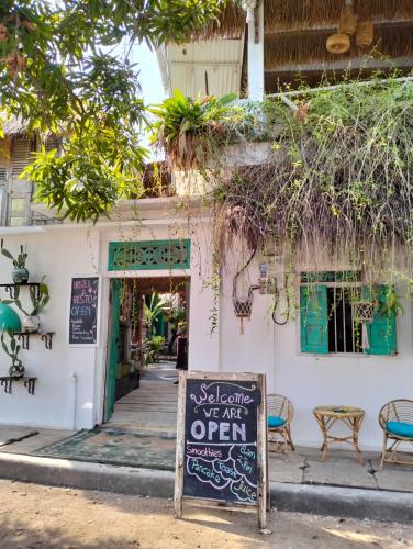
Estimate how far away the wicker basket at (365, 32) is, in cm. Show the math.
Opposite edges: (364, 20), (364, 48)
Actual span ≈ 38.3 cm
Span in pixels = 48 - 20 = 28 px
Focal length ≈ 440 px
Depth = focal length · actual span / span in pixels = 440 · 38.3 / 28 = 601.9 cm
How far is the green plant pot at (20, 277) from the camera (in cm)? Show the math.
Opposite edges: (12, 276), (28, 276)
Actual span ≈ 26.4 cm
Span in pixels = 28 - 12 = 16 px
Depth = focal length · actual span / span in pixels = 440 · 26.4 / 16 = 726.0 cm
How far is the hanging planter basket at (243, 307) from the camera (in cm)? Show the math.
Opposite edges: (241, 298), (241, 318)
Actual span ≈ 26.4 cm
Span in pixels = 318 - 298 = 20 px
Depth = focal length · actual span / span in pixels = 440 · 26.4 / 20 = 580.8 cm
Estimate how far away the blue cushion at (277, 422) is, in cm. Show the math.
Opposite edges: (267, 421), (286, 421)
Actual span ≈ 22.1 cm
Span in pixels = 286 - 267 = 19 px
Depth = focal length · actual span / span in pixels = 440 · 22.1 / 19 = 511.8 cm
